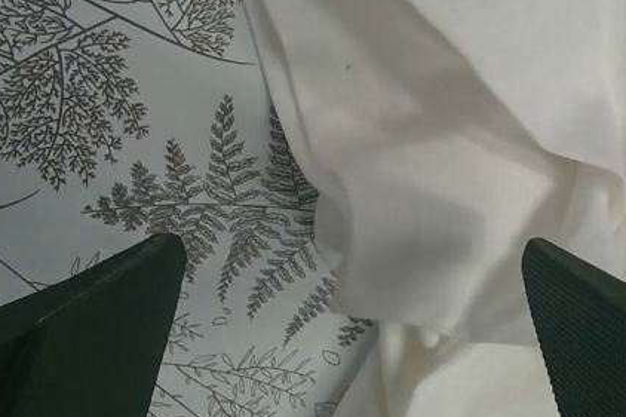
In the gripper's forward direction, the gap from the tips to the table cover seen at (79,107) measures 3.7 centimeters.
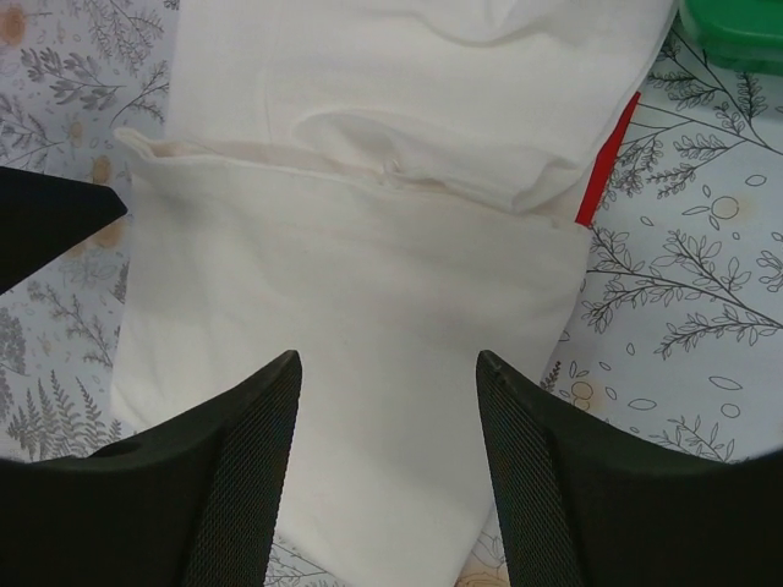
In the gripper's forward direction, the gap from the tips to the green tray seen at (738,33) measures 6.2 centimeters.
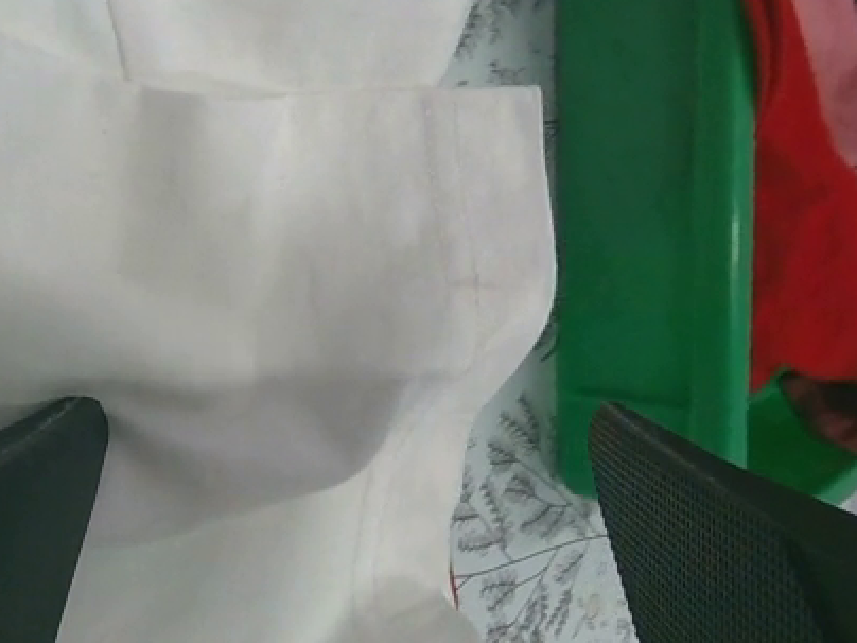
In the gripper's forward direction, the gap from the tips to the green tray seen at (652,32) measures 11.9 centimeters.
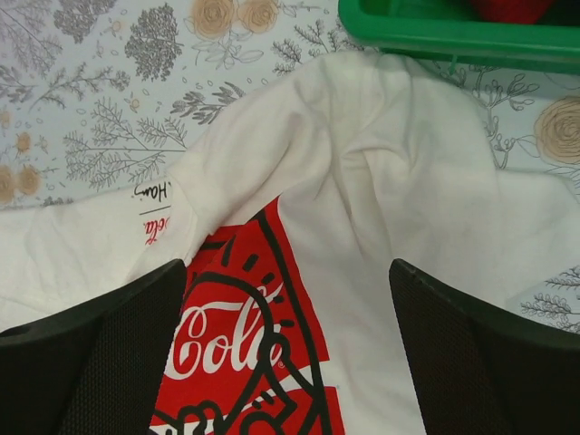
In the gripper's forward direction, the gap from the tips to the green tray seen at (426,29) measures 10.0 centimeters.
